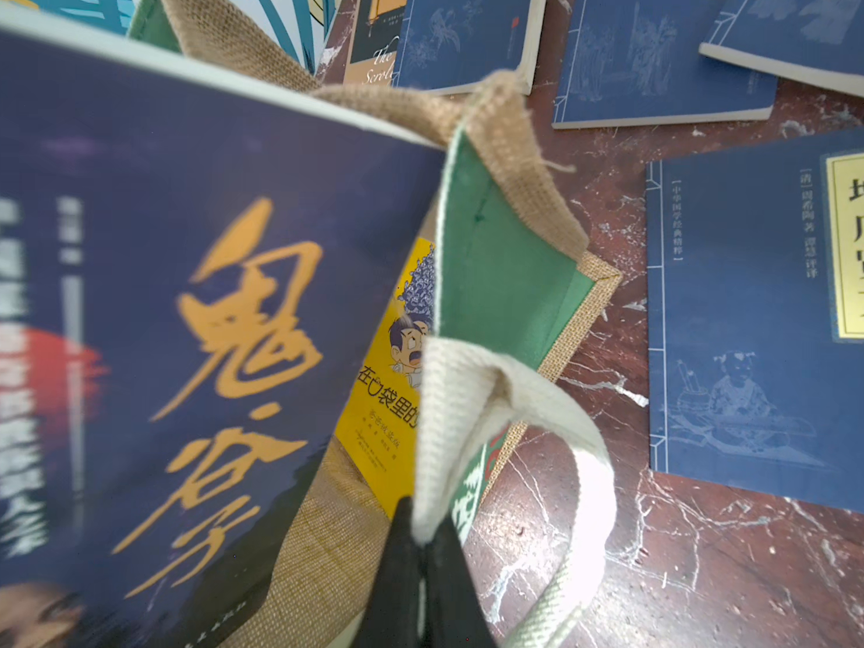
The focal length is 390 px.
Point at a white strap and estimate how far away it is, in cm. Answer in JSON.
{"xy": [481, 392], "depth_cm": 8.1}
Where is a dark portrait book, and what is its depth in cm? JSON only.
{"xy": [135, 273], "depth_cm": 5.5}
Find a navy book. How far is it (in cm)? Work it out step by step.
Position in the image: (819, 365)
Edge pixels: (814, 136), (820, 503)
Size in the image = sqrt((820 - 814)^2 + (503 - 136)^2) = 367 px
Physical size: about 18.3 cm
Depth = focal length * physical size / size in the image = 390 * 18.3 / 367 = 19.4 cm
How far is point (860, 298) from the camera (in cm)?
20.1
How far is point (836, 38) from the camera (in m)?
0.21
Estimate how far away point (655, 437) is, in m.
0.24
